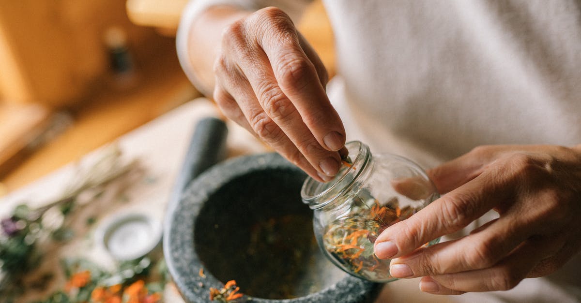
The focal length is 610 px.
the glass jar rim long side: 5.0 cm.
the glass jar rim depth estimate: 36.8 cm.
